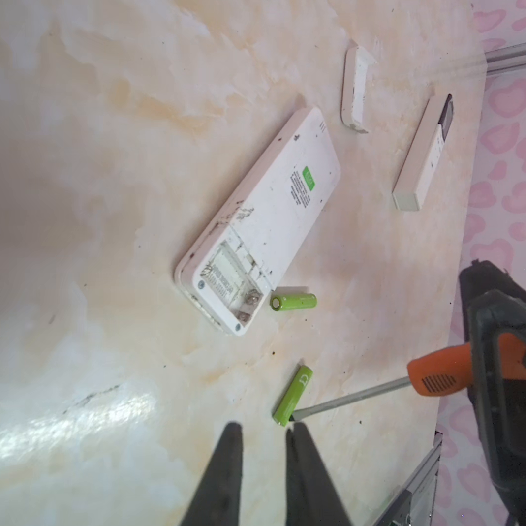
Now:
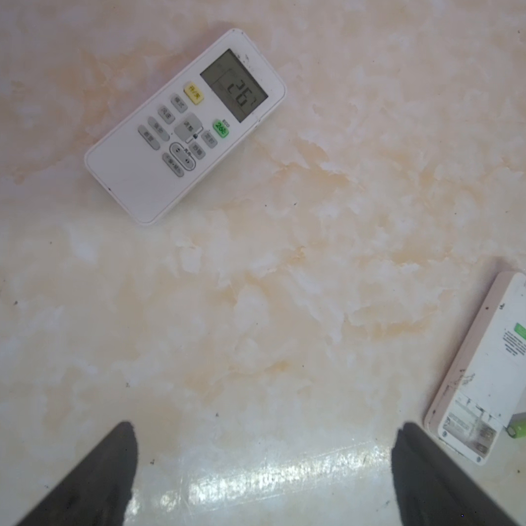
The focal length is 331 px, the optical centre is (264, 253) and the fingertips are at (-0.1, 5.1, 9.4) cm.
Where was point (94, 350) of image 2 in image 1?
out of view
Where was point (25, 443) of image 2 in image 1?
out of view
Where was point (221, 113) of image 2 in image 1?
out of view
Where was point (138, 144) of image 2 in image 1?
out of view
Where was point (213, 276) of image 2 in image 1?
out of view
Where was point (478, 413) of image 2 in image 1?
[247, 266]
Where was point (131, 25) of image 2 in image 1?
out of view
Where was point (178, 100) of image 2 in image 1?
out of view
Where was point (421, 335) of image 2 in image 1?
[194, 141]
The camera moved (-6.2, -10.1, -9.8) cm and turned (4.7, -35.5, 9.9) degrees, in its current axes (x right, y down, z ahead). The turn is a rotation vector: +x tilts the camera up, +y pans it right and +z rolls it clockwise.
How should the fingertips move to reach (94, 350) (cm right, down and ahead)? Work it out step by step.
Same point in image 1: out of view, so can't triangulate
Depth by eye: about 20.6 cm
Right of the camera: about -10.6 cm
Down from the camera: about 5.7 cm
Offset = (right, down, depth) - fingertips = (-10.6, 5.7, 20.6) - (-0.1, 5.1, 9.4) = (-10.5, 0.6, 11.2) cm
Is that point where the fingertips would close? no
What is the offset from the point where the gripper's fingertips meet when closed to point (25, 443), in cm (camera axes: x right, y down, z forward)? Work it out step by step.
Same point in image 1: out of view, so can't triangulate
Depth by eye: about 19.5 cm
Right of the camera: about -14.1 cm
Down from the camera: about 10.5 cm
Offset = (right, down, depth) - fingertips = (-14.1, 10.5, 19.5) - (-0.1, 5.1, 9.4) = (-14.0, 5.4, 10.1) cm
Is that point where the fingertips would close? no
